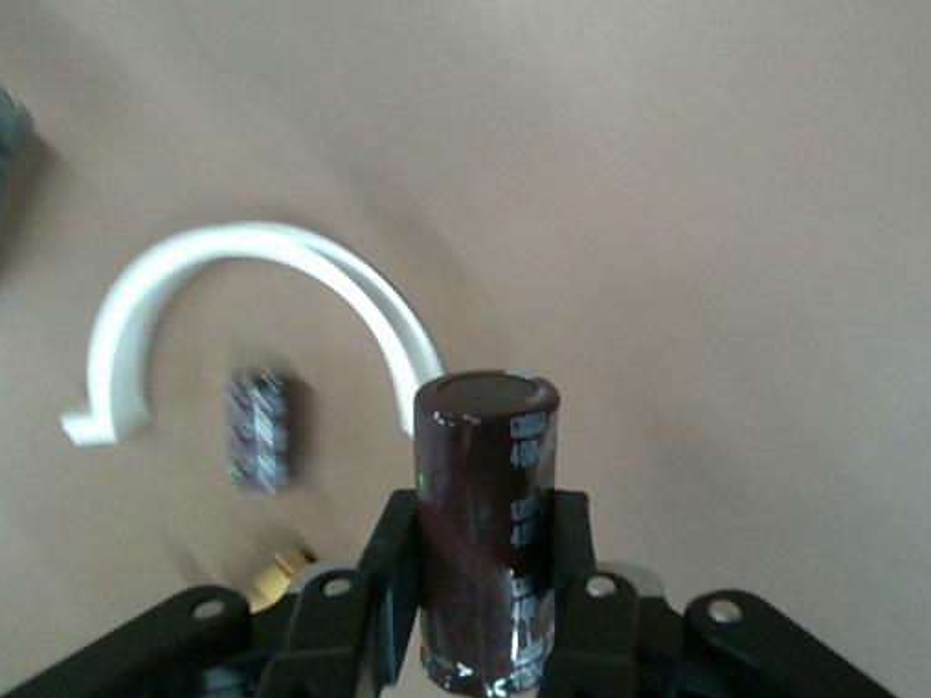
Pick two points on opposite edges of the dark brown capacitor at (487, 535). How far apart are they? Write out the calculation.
Physical size ≈ 2.5 cm
Edge pixels: (423, 535), (549, 535)
Apparent size = 549 − 423 = 126 px
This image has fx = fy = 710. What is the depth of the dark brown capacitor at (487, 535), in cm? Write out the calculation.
Depth = focal length × physical size ÷ apparent size = 710 × 2.5 ÷ 126 = 14.1 cm
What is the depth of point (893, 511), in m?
0.287
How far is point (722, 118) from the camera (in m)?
0.269
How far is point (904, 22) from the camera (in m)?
0.250
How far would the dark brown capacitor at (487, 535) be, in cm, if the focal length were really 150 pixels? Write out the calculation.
Depth = focal length × physical size ÷ apparent size = 150 × 2.5 ÷ 126 = 3.0 cm
